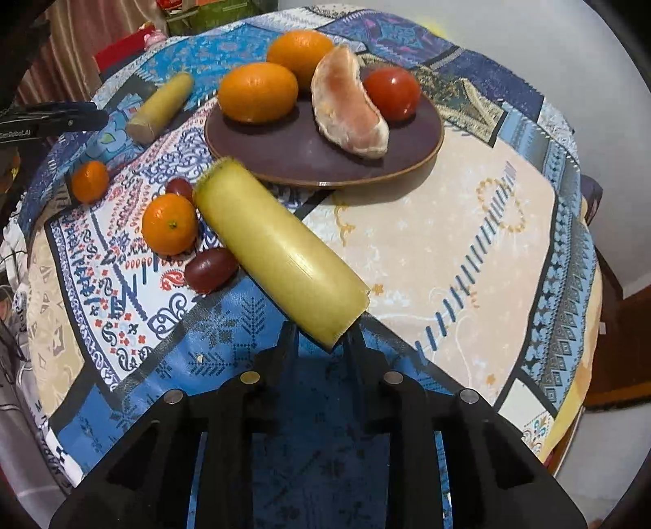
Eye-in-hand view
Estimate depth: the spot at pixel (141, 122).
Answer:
around 5.9 in
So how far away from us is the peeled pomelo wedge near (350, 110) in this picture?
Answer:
around 5.7 in
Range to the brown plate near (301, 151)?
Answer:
around 6.4 in
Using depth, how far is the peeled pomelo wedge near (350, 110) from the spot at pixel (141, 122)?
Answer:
around 7.0 in
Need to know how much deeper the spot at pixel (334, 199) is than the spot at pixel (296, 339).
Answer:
around 1.6 in
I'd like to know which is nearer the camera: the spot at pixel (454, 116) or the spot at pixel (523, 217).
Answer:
the spot at pixel (523, 217)
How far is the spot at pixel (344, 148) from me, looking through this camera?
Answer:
around 6.1 in
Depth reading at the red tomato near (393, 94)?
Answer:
around 5.8 in
